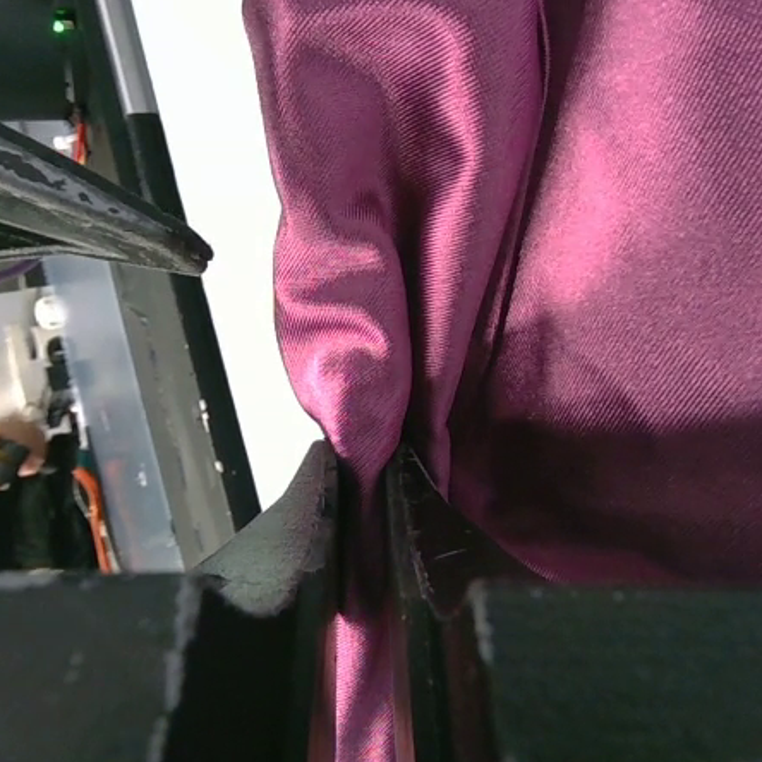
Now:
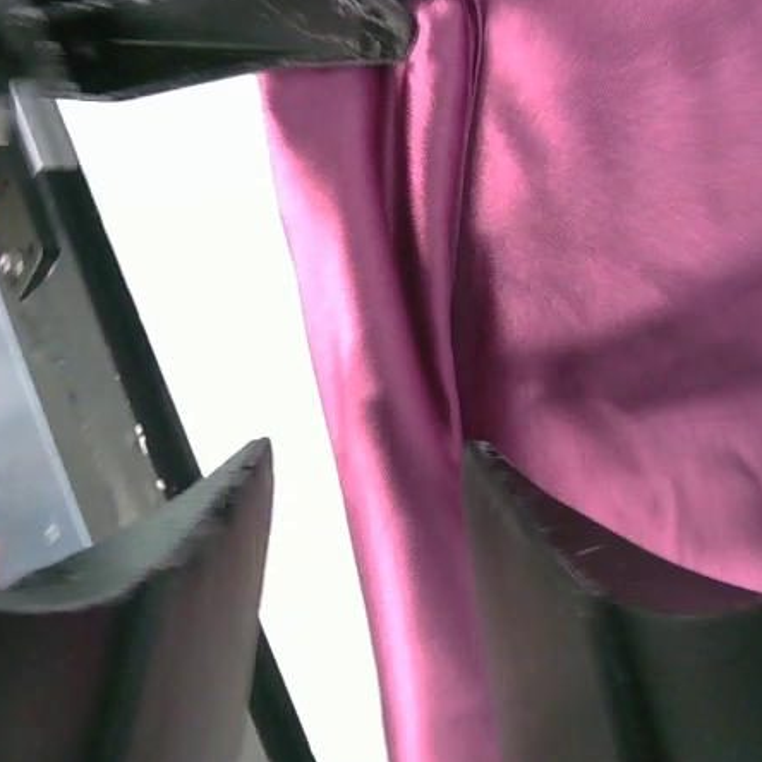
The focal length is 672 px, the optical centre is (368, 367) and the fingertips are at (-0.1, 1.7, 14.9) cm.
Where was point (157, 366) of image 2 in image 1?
[219, 341]
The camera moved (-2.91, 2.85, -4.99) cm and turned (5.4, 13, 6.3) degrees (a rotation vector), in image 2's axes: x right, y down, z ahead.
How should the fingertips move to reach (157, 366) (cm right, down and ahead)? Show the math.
Same point in image 1: (219, 341)
Lens distortion: small
With the camera's turn undone = (219, 341) rotated by (-5.4, -13, -6.3) degrees = (49, 432)
Disparity in x = 49 - 157 = -108 px
Pixels from centre = 49 - 368 = -319 px
Depth = (focal length × move right - pixels from centre × move ahead) / disparity = (672 × (-2.91) - (-319) × (-4.99)) / (-108) = (-1955.52 - 1591.81) / (-108) = -3547.33 / (-108) = 32.8 cm
Right of the camera = (x - centre x) × depth / focal length = (157 - 368) × 32.8 / 672 = -10.3 cm
Down from the camera = (y - centre y) × depth / focal length = (366 - 367) × 32.8 / 672 = 0.0 cm
Offset = (right, down, depth) - fingertips = (-10.3, 0.0, 32.8) - (-0.1, 1.7, 14.9) = (-10.2, -1.7, 17.9) cm
Between the fingers? no
